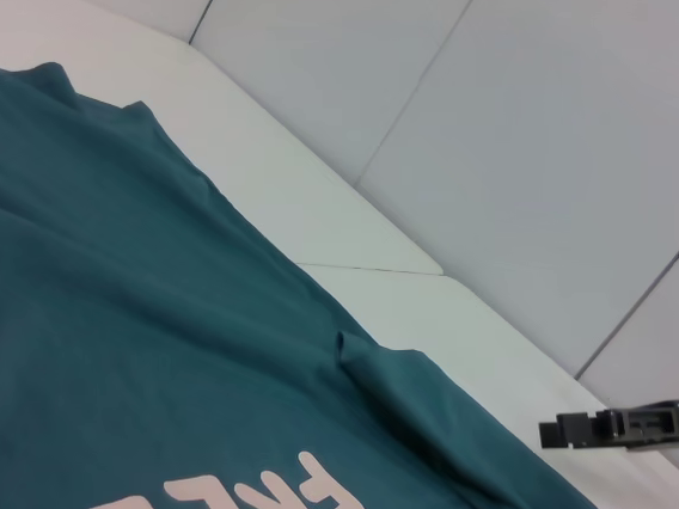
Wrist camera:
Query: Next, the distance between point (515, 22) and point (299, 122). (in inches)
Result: 13.0 inches
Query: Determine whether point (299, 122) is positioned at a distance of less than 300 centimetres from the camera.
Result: Yes
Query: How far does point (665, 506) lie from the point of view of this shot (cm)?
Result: 63.3 centimetres
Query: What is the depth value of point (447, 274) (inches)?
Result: 35.6 inches
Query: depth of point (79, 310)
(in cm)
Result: 38.3 centimetres
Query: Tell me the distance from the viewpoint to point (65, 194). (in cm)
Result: 48.3 centimetres
